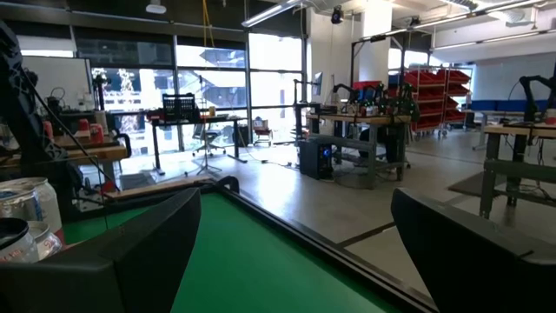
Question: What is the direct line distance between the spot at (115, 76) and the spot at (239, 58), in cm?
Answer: roughly 193.1 centimeters

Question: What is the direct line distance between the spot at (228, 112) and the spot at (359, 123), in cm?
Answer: roughly 247.9 centimeters

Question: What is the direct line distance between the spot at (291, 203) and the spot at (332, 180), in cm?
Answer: roughly 84.0 centimeters

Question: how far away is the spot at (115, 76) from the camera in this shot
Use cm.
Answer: roughly 412.1 centimeters

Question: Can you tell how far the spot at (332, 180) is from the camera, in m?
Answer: roughly 3.372 meters

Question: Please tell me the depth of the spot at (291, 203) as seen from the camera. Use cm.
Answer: roughly 273.3 centimeters

